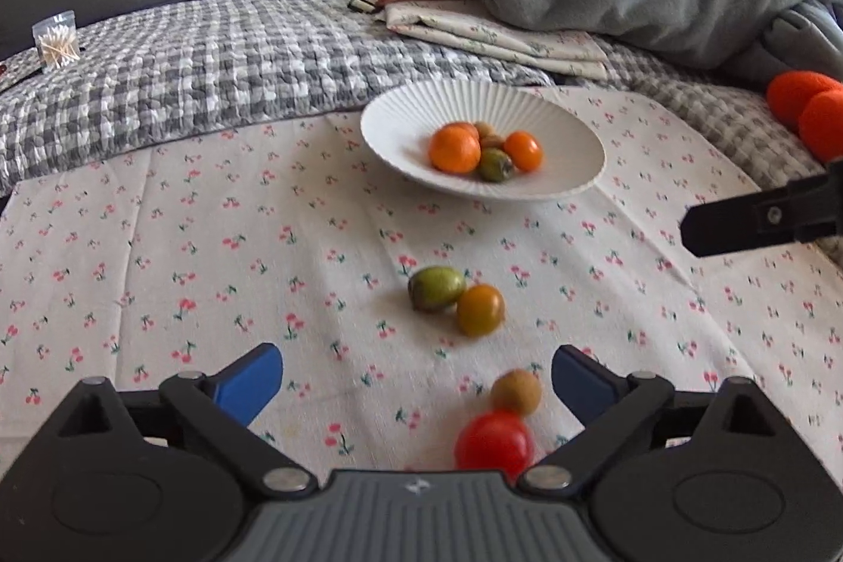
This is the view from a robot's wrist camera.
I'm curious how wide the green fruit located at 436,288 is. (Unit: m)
0.03
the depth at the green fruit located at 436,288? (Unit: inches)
11
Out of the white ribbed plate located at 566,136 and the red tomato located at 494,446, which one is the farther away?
white ribbed plate
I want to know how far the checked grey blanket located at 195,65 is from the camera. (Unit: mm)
431
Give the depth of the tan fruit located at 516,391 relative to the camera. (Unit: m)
0.21
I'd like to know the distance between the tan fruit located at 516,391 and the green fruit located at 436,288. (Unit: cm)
8
